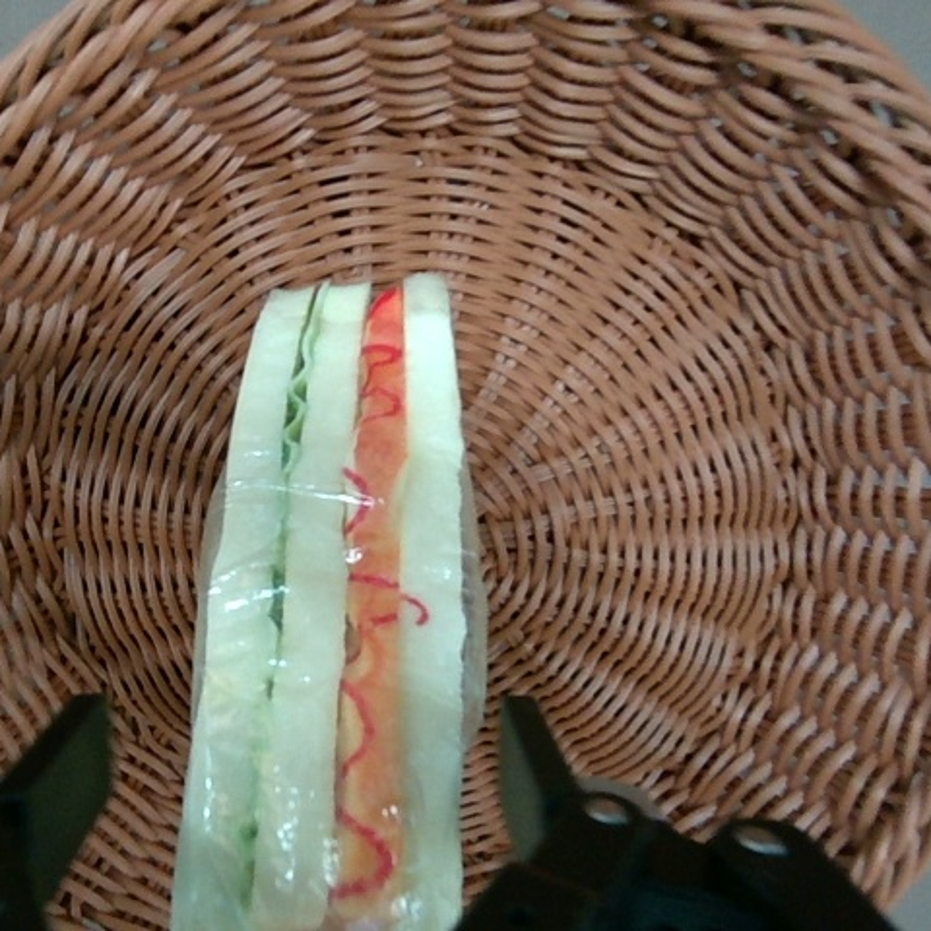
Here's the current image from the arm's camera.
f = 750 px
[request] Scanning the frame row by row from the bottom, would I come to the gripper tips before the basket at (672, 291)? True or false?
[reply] true
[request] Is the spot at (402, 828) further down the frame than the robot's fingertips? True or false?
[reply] true
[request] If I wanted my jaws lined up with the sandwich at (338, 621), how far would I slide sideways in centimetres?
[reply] 0.7 right
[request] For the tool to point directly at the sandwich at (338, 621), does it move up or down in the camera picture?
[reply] up
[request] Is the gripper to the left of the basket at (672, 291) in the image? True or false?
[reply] true
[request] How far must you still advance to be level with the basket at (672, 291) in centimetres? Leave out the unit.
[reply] 5.5
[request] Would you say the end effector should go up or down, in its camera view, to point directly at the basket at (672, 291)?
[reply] up
